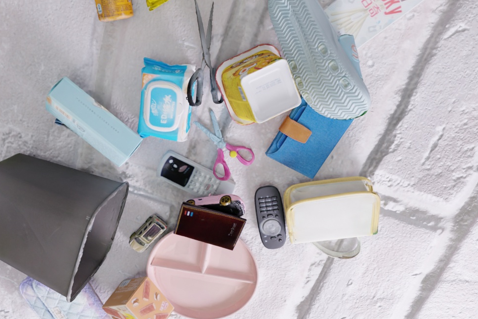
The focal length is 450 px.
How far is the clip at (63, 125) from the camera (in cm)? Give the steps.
Edge pixels: (55, 119), (76, 134)
Actual size across the view ~ 4.9 cm
Apparent size = sqrt((76 - 55)**2 + (134 - 119)**2) = 26 px
Distance from the camera = focal length * actual size / apparent size = 450 * 4.9 / 26 = 84.8 cm
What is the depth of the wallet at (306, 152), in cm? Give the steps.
Edge pixels: (265, 153), (353, 120)
Actual size across the view ~ 16.5 cm
Apparent size = sqrt((353 - 265)**2 + (153 - 120)**2) = 94 px
Distance from the camera = focal length * actual size / apparent size = 450 * 16.5 / 94 = 79.0 cm
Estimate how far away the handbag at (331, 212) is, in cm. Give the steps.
Edge pixels: (284, 210), (380, 210)
Actual size across the view ~ 18.0 cm
Apparent size = 380 - 284 = 96 px
Distance from the camera = focal length * actual size / apparent size = 450 * 18.0 / 96 = 84.4 cm
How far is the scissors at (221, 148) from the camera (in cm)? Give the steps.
Edge pixels: (209, 108), (254, 160)
Actual size across the view ~ 12.5 cm
Apparent size = sqrt((254 - 209)**2 + (160 - 108)**2) = 69 px
Distance from the camera = focal length * actual size / apparent size = 450 * 12.5 / 69 = 81.5 cm
